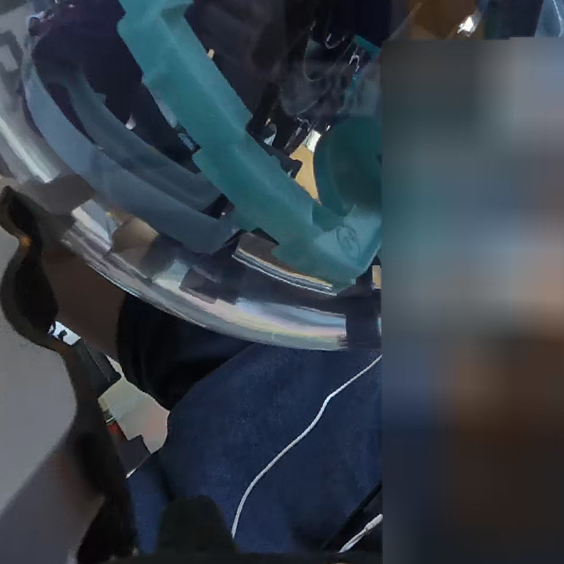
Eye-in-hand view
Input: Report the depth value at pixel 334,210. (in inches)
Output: 3.5 inches.
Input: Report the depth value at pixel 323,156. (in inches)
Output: 3.4 inches.
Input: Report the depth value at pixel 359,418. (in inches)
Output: 14.8 inches.
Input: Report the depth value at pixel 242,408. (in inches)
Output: 15.3 inches.
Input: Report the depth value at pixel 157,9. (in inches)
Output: 2.9 inches.
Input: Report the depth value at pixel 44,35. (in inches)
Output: 3.6 inches.
